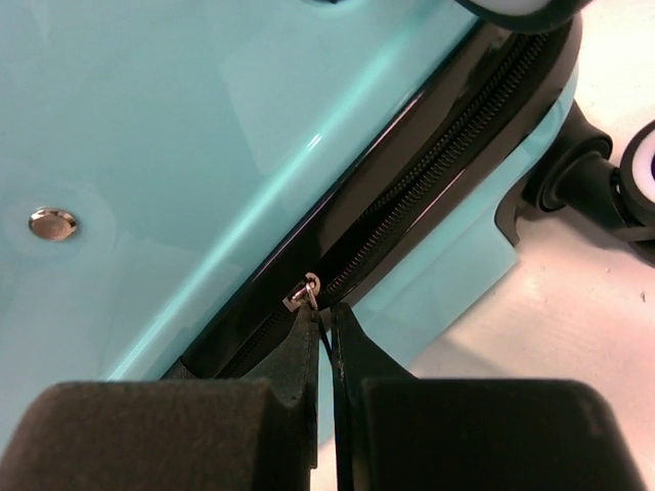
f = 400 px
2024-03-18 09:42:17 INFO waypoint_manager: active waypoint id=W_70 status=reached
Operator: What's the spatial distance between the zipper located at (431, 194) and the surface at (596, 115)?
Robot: 153mm.
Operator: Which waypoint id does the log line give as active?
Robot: W_70
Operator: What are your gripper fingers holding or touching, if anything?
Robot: the zipper pull
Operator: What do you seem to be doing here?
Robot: I seem to be opening or closing a zipper on a shiny light blue case.
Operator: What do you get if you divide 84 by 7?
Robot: Dividing 84 by 7 gives 12.
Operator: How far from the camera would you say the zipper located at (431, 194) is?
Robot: 135mm.
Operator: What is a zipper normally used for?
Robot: It is used to open and close things such as bags, cases and clothes.
